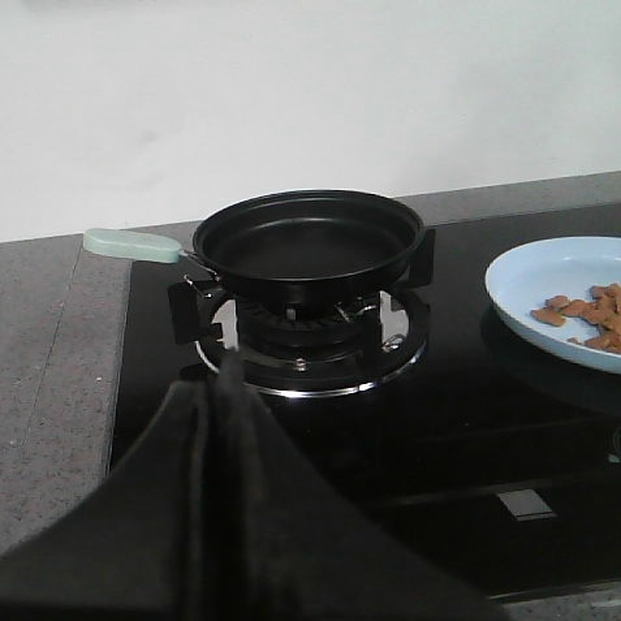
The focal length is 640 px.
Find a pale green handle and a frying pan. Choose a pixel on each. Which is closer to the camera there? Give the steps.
Pale green handle: pixel (121, 244), depth ≈ 41.5 cm
Frying pan: pixel (294, 248), depth ≈ 50.8 cm
Comparison: 41.5 < 50.8
Closer: pale green handle
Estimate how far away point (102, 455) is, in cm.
40.9
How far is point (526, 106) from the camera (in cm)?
71.8
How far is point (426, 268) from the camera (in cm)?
52.3
